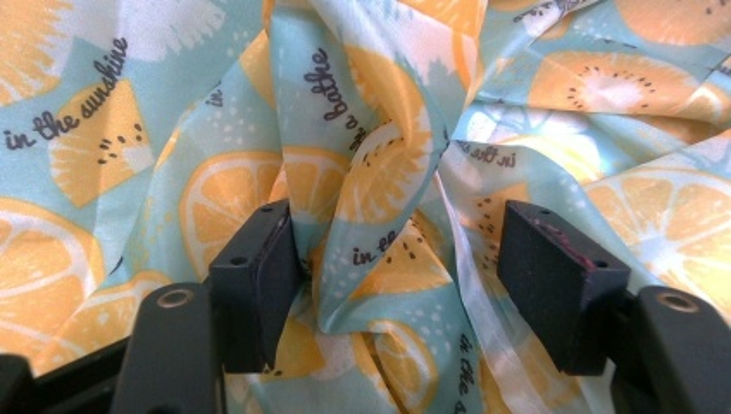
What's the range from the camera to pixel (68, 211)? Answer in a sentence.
Pixel (68, 211) has a depth from the camera of 9.0 cm.

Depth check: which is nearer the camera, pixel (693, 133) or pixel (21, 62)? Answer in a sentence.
For pixel (693, 133) versus pixel (21, 62), closer to the camera is pixel (21, 62).

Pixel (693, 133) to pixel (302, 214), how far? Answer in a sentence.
The distance separating pixel (693, 133) and pixel (302, 214) is roughly 11.9 cm.

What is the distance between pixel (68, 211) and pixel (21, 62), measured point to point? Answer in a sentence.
The straight-line distance between pixel (68, 211) and pixel (21, 62) is 3.3 cm.

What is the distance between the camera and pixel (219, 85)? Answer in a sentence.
The distance between the lens and pixel (219, 85) is 10.1 cm.

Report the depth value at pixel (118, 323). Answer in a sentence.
Pixel (118, 323) lies at roughly 7.8 cm from the camera.

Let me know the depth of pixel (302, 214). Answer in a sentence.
The camera's distance to pixel (302, 214) comes out to 8.0 cm.

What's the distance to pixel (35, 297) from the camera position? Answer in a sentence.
Pixel (35, 297) is at a depth of 8.6 cm.

